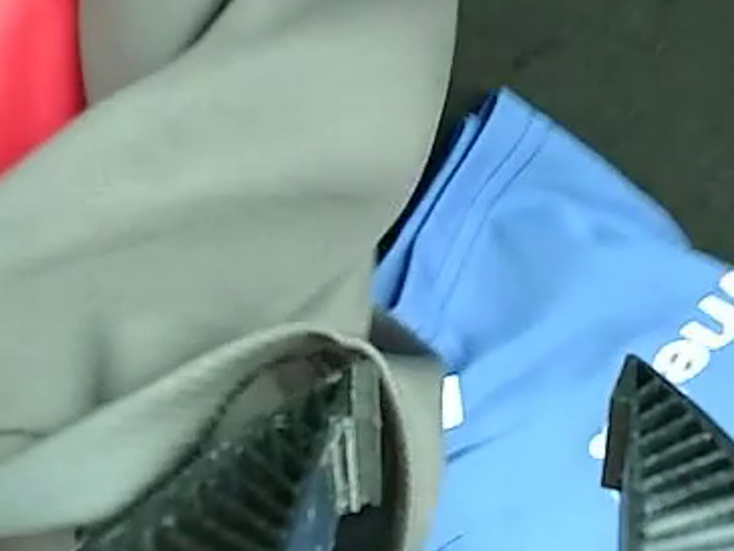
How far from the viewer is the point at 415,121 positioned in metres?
0.18

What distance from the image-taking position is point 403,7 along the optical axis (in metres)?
0.18

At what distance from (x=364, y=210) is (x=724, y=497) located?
0.10 metres

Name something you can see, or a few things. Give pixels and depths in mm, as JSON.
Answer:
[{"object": "grey shirt", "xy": [188, 141], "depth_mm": 163}]

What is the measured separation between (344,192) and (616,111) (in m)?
0.11

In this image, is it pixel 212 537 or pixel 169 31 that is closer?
pixel 212 537

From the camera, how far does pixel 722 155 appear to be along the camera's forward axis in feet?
0.81

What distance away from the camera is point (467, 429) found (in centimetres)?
25.2

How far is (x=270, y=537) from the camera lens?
0.10 m

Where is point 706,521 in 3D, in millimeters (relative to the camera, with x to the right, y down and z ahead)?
(36, 26, 94)

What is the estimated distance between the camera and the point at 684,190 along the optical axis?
24.8cm

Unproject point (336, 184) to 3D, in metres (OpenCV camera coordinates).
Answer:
(-0.006, -0.017, 0.173)

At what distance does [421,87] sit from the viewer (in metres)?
0.18

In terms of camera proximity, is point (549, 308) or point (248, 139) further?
point (549, 308)

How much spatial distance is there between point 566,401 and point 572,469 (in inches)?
0.79

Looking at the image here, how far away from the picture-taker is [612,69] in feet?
0.81

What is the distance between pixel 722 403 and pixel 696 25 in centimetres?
10.6

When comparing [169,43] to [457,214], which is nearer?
[169,43]
